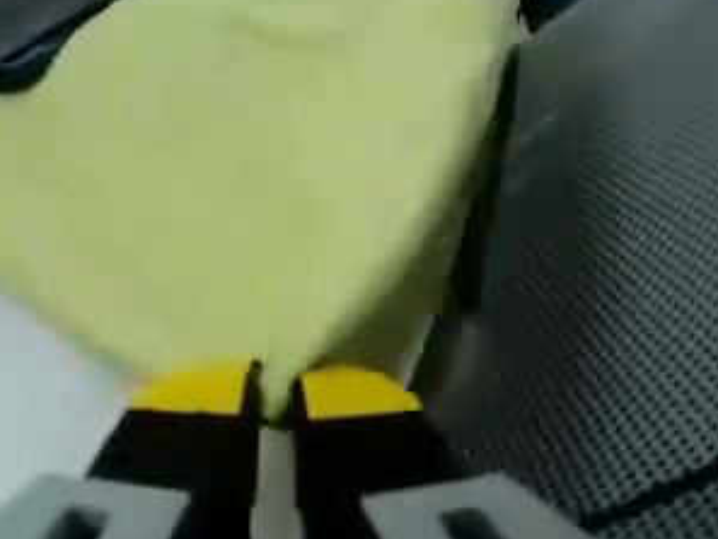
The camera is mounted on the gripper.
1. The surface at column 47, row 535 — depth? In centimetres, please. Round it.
5 cm
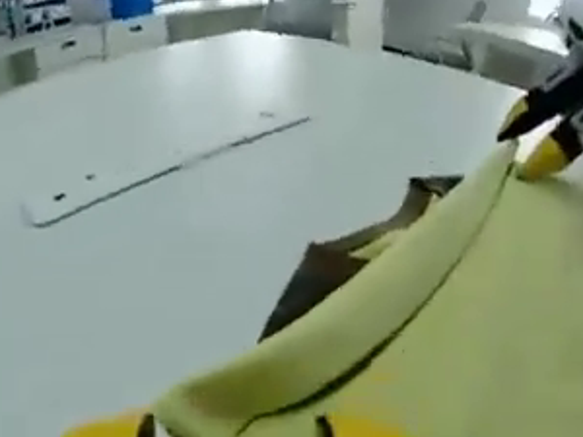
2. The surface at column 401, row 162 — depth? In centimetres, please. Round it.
34 cm
